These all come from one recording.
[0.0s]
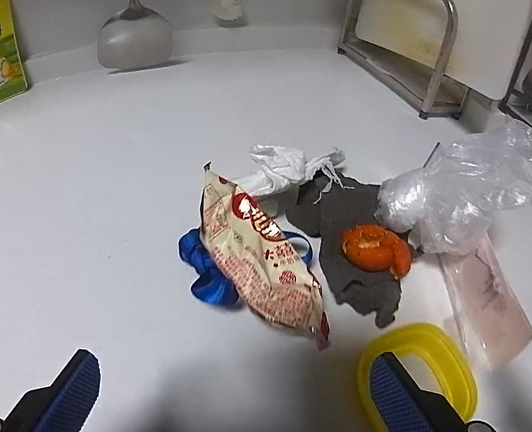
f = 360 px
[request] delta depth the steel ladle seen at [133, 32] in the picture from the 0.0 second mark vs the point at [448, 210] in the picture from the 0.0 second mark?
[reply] approx. 163 millimeters
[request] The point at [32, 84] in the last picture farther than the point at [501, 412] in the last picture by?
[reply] approx. 234 millimeters
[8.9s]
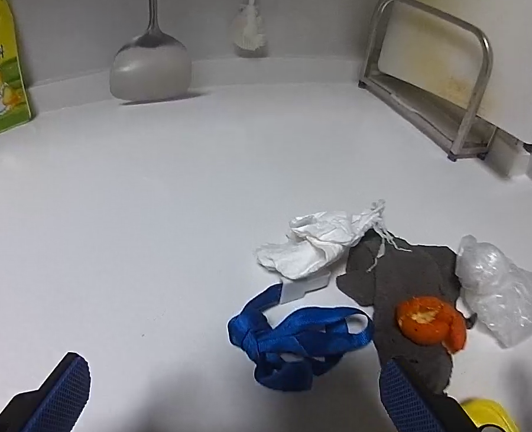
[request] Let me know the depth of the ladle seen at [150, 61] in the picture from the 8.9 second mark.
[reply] approx. 359 millimeters
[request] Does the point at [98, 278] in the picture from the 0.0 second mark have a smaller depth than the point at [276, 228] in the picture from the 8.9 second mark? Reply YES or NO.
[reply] YES
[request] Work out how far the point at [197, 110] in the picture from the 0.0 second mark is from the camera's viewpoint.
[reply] approx. 374 millimeters
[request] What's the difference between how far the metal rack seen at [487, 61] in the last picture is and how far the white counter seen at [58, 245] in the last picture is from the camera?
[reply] approx. 89 millimeters
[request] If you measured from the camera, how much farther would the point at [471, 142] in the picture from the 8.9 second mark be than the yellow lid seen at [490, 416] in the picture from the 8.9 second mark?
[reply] approx. 258 millimeters
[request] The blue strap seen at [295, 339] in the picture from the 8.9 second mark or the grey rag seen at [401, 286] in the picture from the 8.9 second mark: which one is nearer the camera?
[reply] the blue strap
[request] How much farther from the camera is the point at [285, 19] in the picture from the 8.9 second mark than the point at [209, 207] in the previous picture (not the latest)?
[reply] 245 millimeters
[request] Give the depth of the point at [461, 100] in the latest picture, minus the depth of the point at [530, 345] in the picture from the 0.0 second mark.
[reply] 170 millimeters
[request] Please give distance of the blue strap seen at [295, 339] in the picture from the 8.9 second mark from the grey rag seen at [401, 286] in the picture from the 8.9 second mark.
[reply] approx. 88 millimeters
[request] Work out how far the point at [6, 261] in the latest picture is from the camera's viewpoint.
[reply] approx. 216 millimeters
